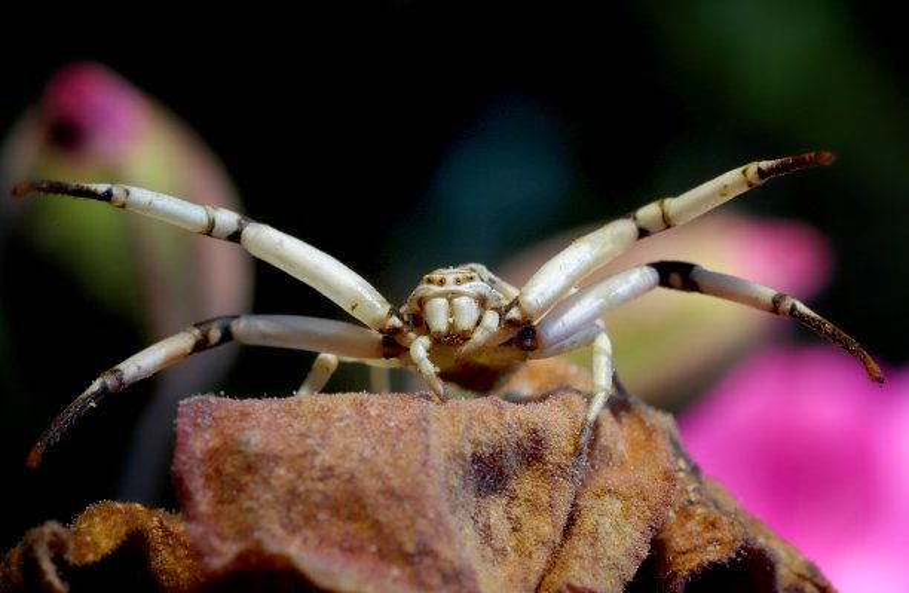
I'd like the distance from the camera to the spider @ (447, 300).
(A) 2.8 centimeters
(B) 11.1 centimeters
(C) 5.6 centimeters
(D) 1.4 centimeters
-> C
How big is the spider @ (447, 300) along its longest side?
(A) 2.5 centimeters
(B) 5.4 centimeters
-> A
